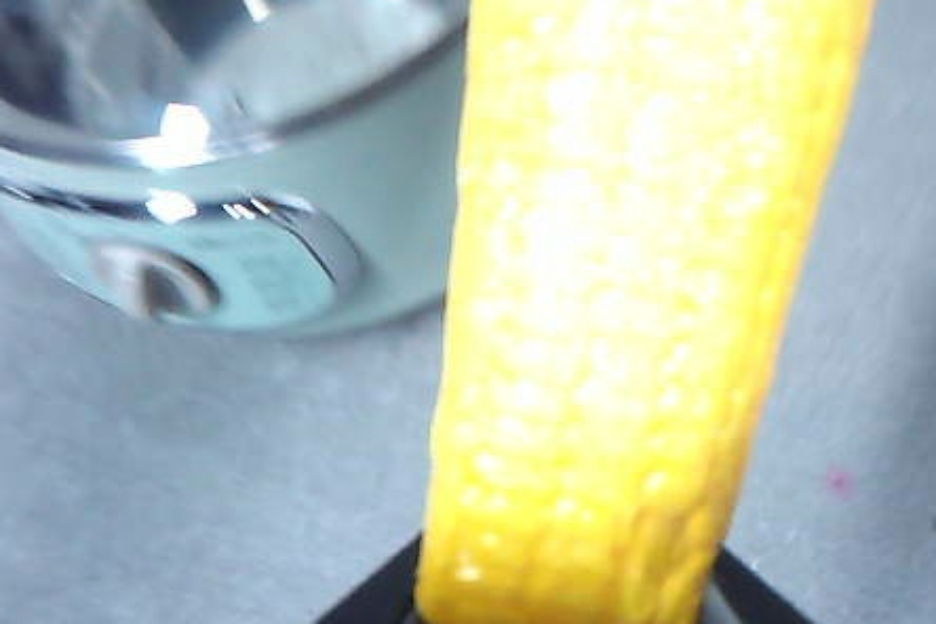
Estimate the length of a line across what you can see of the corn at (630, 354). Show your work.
Real span ≈ 3.8 cm
Endpoints: (446, 336), (773, 368)
Apparent span = √((773 - 446)² + (368 - 336)²) = 329 px
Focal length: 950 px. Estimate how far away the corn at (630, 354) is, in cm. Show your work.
Depth = focal length · real span / apparent span = 950 · 3.8 / 329 = 11.0 cm
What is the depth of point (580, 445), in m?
0.109
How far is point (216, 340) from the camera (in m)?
0.396
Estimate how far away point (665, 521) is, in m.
0.114
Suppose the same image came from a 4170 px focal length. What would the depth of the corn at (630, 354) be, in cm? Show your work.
Depth = focal length · real span / apparent span = 4170 · 3.8 / 329 = 48.2 cm
